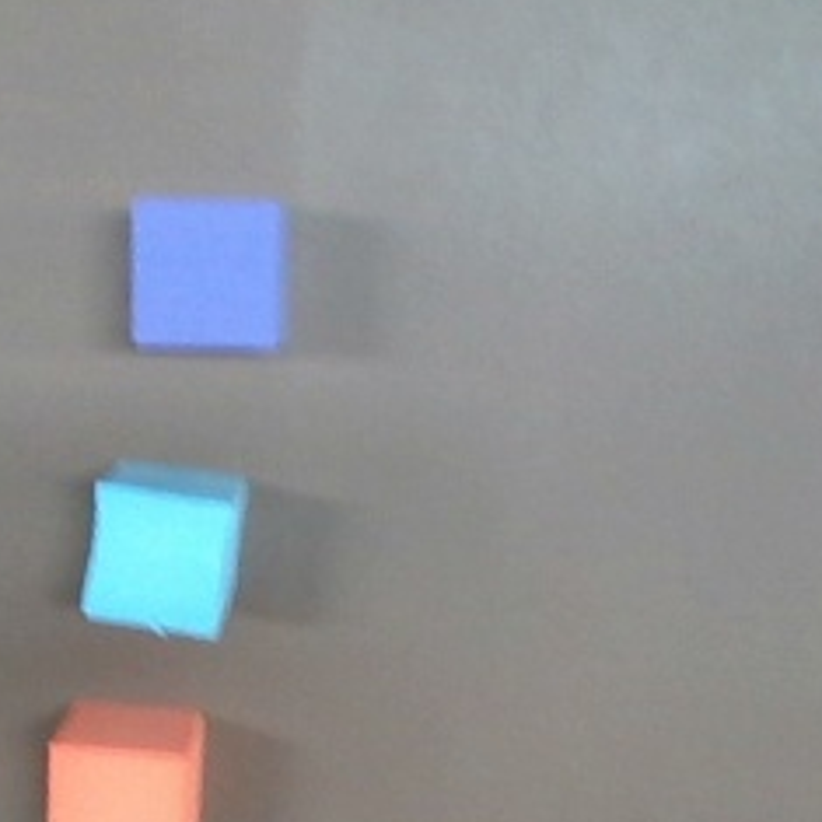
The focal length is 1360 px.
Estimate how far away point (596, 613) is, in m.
0.631
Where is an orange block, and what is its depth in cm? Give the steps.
Position in the image: (120, 757)
Endpoints: (50, 786), (200, 797)
Size in the image = √((200 − 50)² + (797 − 786)²) = 150 px
True size ≈ 6.8 cm
Distance from the camera = focal length × true size ÷ size in the image = 1360 × 6.8 ÷ 150 = 61.7 cm
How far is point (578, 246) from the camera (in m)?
0.597
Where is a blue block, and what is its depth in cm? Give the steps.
Position in the image: (166, 526)
Endpoints: (92, 540), (237, 561)
Size in the image = √((237 − 92)² + (561 − 540)²) = 147 px
True size ≈ 6.4 cm
Distance from the camera = focal length × true size ÷ size in the image = 1360 × 6.4 ÷ 147 = 59.2 cm
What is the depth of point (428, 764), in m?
0.653
